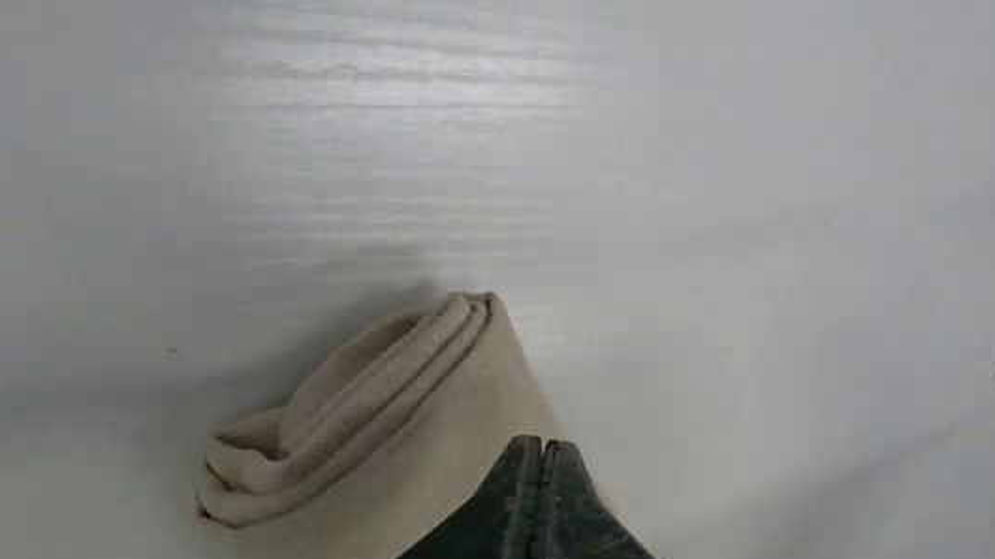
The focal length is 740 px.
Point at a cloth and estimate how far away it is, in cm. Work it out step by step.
Location: (324, 484)
Edge pixels: (233, 545), (519, 347)
Size in pixels = sqrt((519 - 233)**2 + (545 - 347)**2) = 348 px
Actual size ~ 8.4 cm
Distance from the camera = focal length * actual size / size in pixels = 740 * 8.4 / 348 = 17.9 cm
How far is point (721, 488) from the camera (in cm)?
29.0
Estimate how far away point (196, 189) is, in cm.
15.0
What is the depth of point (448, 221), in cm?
18.6
